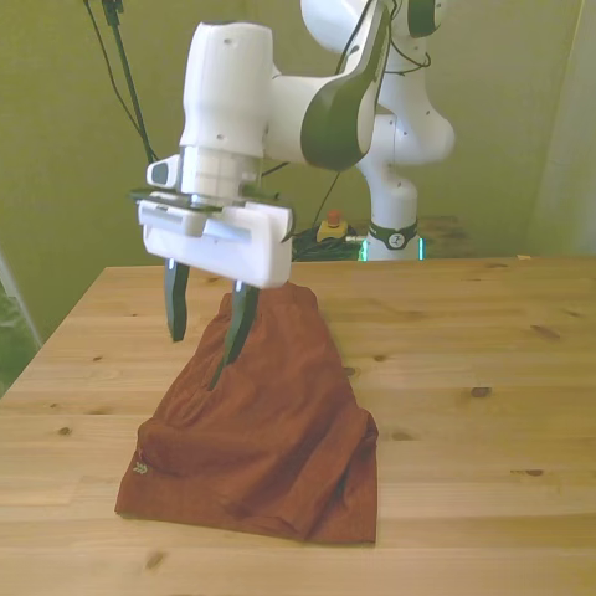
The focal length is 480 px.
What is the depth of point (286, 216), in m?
0.47
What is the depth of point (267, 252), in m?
0.47
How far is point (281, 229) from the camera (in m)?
0.47
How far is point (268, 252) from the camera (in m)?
0.47
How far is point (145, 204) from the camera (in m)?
0.56
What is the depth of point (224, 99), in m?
0.46
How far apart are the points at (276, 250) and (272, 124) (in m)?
0.15
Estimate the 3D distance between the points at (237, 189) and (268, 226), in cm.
5.7
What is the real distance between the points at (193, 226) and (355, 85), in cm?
23.0
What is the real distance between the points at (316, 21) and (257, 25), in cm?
21.8
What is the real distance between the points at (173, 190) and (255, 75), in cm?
14.9
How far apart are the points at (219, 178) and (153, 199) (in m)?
0.12
